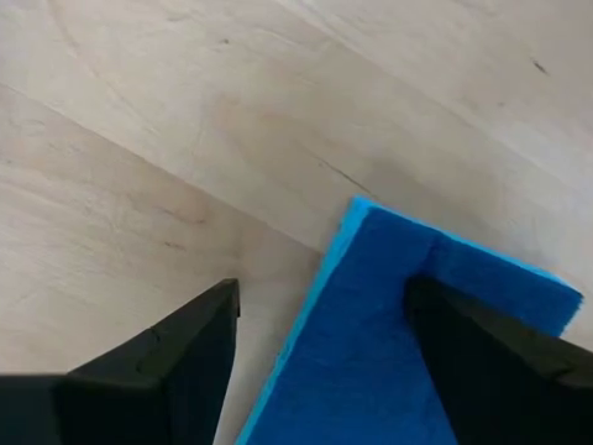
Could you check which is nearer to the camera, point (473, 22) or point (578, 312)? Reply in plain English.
Depth-wise, of point (473, 22) and point (578, 312), the nearer is point (473, 22).
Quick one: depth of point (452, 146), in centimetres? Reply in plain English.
Point (452, 146) lies at roughly 9.4 centimeters from the camera.
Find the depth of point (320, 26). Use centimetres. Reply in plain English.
Relative to the camera, point (320, 26) sits at a depth of 8.5 centimeters.
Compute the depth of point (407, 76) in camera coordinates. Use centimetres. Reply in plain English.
In camera coordinates, point (407, 76) has a depth of 8.9 centimeters.
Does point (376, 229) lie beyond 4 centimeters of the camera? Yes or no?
yes
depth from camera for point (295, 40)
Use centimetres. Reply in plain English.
From the viewpoint of this photo, point (295, 40) is 8.6 centimeters away.
